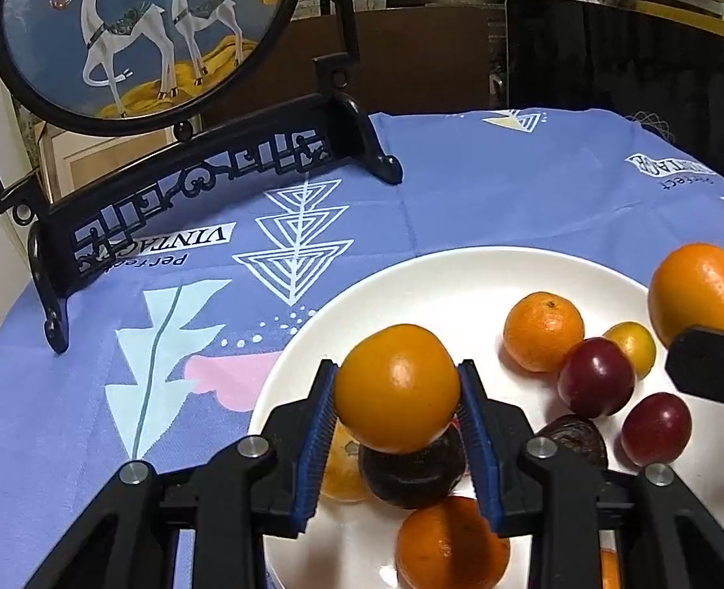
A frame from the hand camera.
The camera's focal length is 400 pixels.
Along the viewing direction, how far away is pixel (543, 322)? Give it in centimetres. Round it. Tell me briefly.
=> About 19 centimetres from the camera.
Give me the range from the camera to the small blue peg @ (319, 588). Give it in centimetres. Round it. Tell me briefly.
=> I'd need a view that shows the small blue peg, and this one doesn't.
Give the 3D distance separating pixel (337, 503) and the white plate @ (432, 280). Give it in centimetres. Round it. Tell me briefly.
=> Approximately 15 centimetres.
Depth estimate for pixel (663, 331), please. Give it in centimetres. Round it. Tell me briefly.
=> I'd say 9 centimetres.
